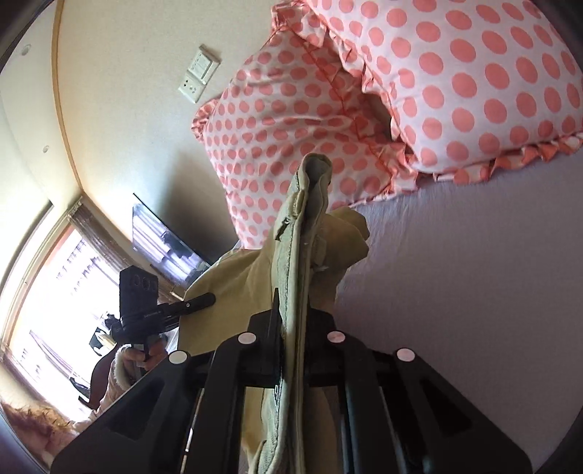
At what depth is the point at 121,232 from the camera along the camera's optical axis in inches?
101.89

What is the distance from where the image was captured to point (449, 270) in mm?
169

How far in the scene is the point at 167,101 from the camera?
570mm

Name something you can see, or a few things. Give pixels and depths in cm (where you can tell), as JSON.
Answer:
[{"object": "wall switch plate", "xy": [199, 73], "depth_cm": 45.2}, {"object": "bright window", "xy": [47, 292]}, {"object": "wall TV", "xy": [164, 244], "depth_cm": 110.5}]

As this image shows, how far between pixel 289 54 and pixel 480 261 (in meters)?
0.425

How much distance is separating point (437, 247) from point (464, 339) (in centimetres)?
10.5

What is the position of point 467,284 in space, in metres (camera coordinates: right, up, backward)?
(0.150, -0.041, -0.145)

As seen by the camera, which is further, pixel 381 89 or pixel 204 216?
pixel 204 216

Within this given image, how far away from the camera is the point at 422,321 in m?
0.158

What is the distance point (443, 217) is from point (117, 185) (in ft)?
6.126

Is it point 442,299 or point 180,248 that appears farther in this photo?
point 180,248

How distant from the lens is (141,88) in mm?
544

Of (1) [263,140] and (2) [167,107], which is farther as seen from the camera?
(2) [167,107]

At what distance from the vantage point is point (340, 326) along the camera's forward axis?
224 mm

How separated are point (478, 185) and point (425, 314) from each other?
16.7 centimetres

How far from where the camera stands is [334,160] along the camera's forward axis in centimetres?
36.8

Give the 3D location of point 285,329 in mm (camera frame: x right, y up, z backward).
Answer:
(-2, -37, -84)

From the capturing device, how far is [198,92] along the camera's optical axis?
510mm
